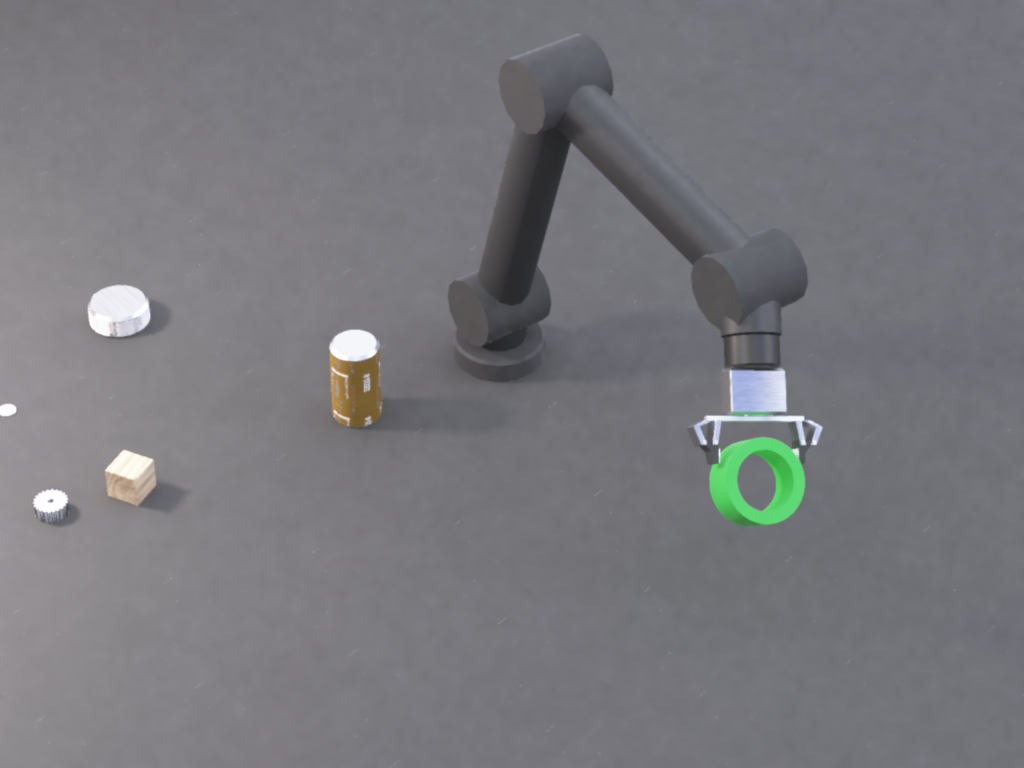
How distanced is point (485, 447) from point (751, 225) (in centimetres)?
65.2

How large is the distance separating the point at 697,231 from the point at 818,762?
655 mm

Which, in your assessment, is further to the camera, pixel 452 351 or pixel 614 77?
pixel 614 77

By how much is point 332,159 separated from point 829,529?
109.1 cm

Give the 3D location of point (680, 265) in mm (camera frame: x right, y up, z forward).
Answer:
(247, 174, 3684)

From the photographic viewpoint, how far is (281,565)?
317.5cm

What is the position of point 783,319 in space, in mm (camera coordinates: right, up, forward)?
(388, 92, 3584)

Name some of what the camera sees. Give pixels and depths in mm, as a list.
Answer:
- cube (130,477): 3236 mm

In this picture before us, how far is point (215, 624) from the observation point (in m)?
3.092

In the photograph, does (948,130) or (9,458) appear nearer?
(9,458)

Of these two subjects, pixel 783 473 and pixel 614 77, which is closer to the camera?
pixel 783 473

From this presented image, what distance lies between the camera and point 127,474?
324.0 centimetres

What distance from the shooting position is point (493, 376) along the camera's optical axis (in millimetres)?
3458

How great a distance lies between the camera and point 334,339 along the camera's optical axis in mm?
3340

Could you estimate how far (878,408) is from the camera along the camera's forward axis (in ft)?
11.253

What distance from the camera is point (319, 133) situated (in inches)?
155.50

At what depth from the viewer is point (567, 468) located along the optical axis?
3326 mm

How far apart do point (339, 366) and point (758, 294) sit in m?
0.606
